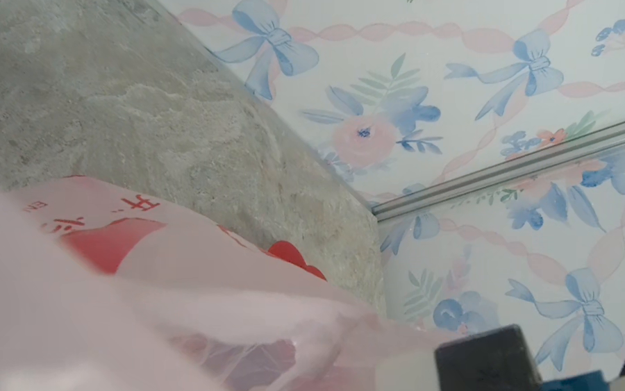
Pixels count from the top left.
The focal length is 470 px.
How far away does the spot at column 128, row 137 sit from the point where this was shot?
About 48 cm
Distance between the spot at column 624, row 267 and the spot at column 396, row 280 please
About 43 cm
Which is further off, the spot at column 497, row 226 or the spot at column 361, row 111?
The spot at column 497, row 226
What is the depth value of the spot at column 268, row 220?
About 65 cm
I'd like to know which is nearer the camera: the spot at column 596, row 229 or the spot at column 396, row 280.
The spot at column 596, row 229
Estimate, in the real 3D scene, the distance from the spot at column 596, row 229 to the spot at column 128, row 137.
About 80 cm
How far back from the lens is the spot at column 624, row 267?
About 78 cm
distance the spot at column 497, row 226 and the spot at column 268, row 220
About 52 cm
